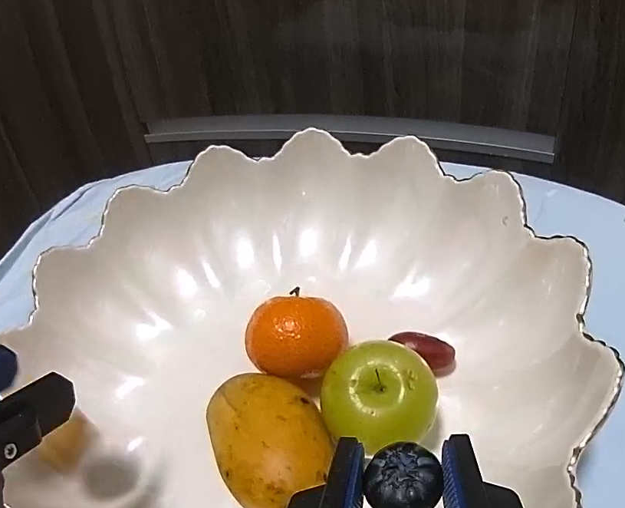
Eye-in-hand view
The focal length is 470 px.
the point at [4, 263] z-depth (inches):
14.0
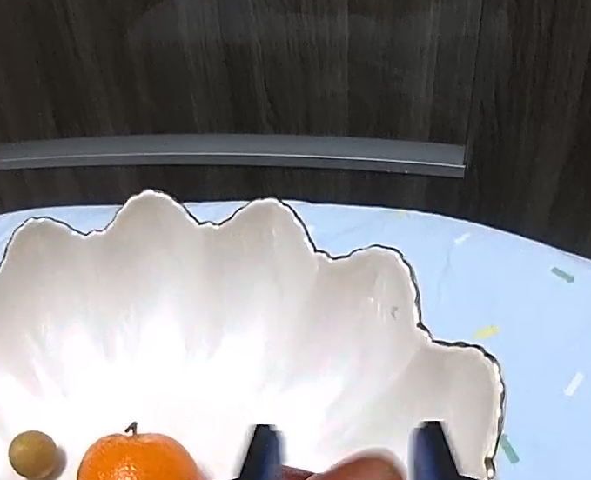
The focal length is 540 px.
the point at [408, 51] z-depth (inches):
17.9
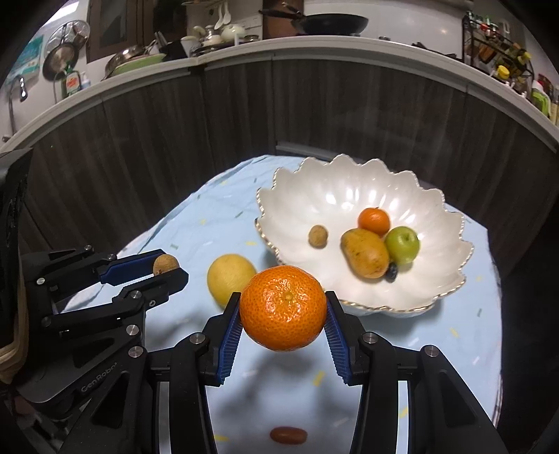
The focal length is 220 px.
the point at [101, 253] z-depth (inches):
4.7
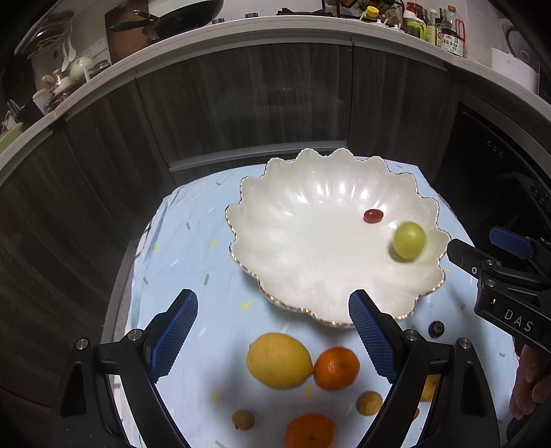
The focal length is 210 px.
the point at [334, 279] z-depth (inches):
9.8
